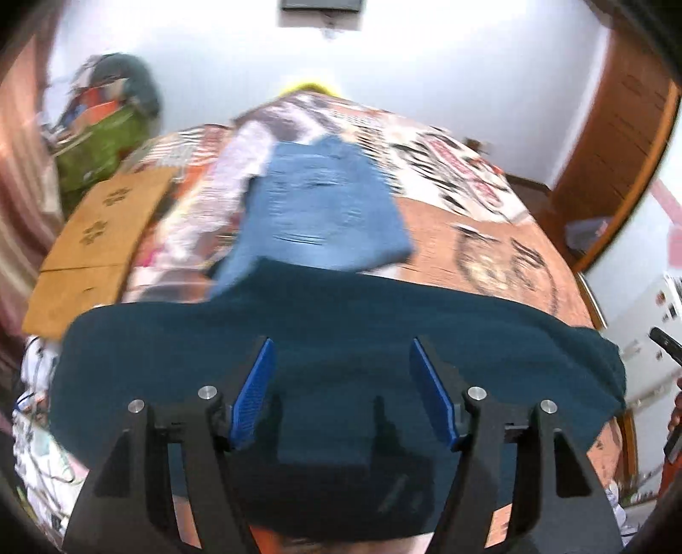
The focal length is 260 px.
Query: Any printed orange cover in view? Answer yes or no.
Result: Yes
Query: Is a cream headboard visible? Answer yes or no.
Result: No
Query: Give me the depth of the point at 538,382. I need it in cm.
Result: About 18.7 centimeters
